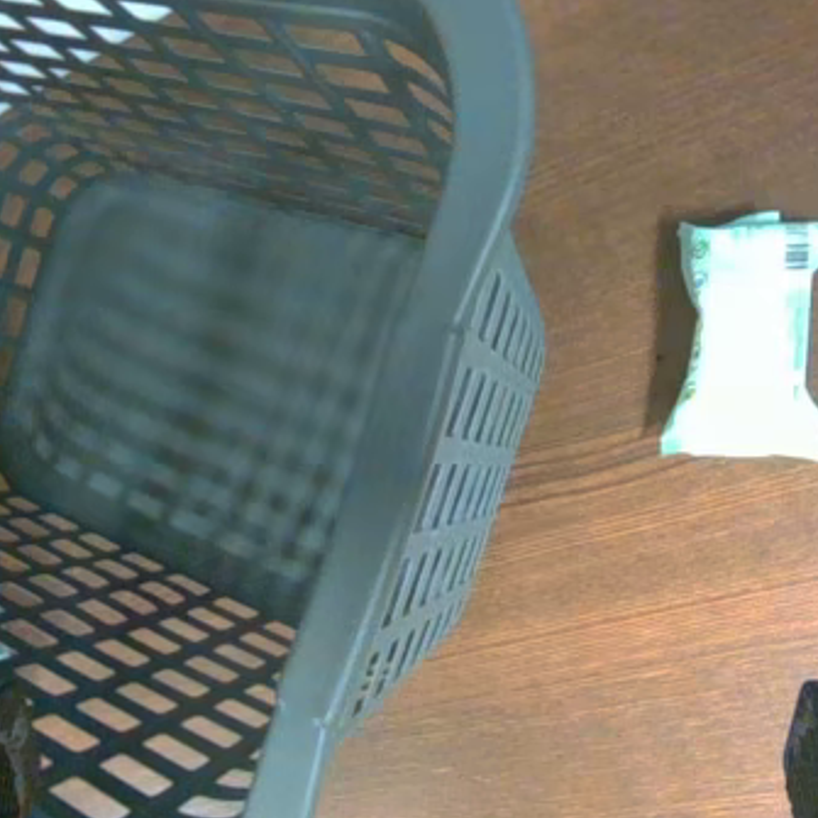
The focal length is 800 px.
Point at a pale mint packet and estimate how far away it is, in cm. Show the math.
Position in the image: (745, 413)
Edges: (748, 455), (758, 213)
Apparent size = √((758 - 748)² + (455 - 213)²) = 242 px
Real size ≈ 12.4 cm
Depth = focal length · real size / apparent size = 800 · 12.4 / 242 = 41.0 cm
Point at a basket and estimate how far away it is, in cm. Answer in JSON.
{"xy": [94, 323], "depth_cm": 54.6}
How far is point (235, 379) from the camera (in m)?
0.501
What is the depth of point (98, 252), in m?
0.548
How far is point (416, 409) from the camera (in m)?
0.186
